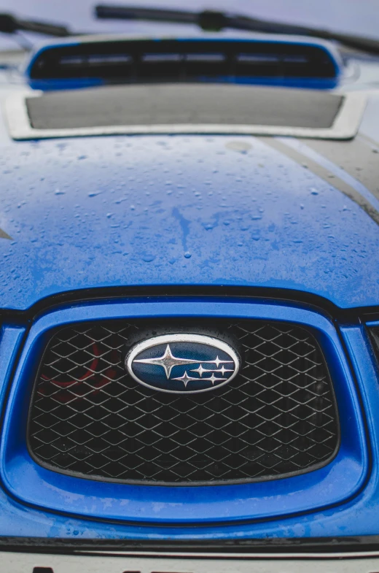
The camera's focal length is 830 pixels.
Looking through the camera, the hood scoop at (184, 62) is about 1717 millimetres away.
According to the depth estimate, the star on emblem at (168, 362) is 977 millimetres from the camera.
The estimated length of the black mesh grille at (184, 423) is 371 millimetres.
